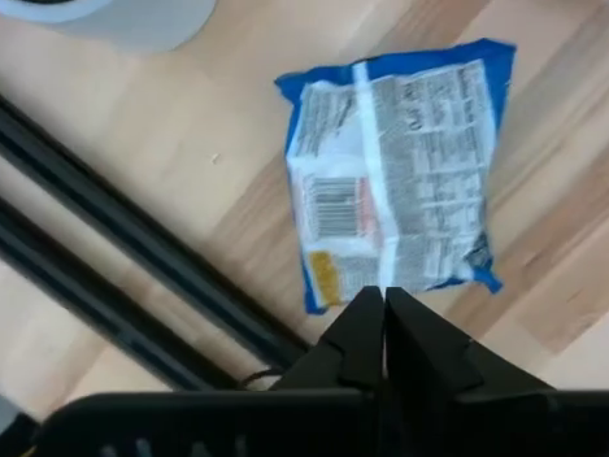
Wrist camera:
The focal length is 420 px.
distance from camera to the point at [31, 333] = 0.30 metres
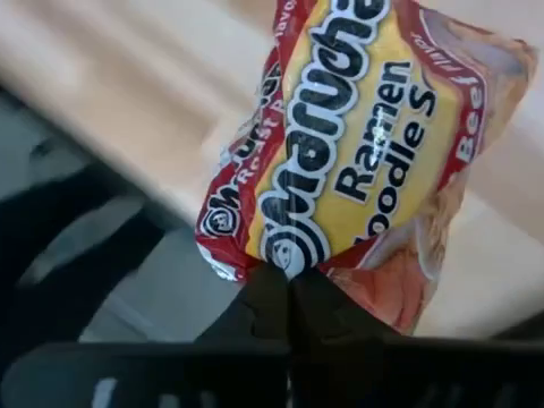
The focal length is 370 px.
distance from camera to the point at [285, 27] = 0.09 metres
